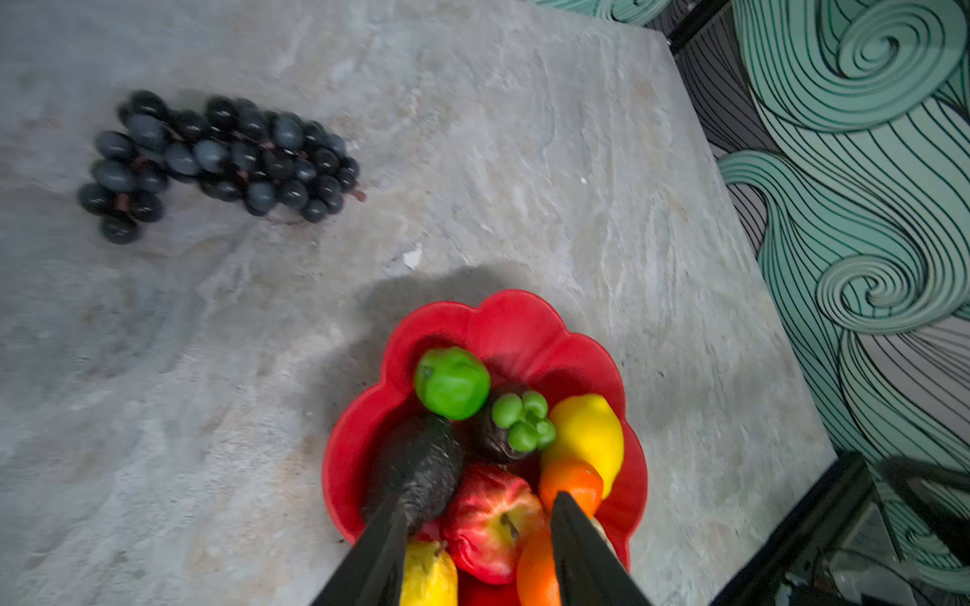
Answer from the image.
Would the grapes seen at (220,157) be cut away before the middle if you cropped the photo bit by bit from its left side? Yes
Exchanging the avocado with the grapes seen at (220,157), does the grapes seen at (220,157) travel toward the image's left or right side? Right
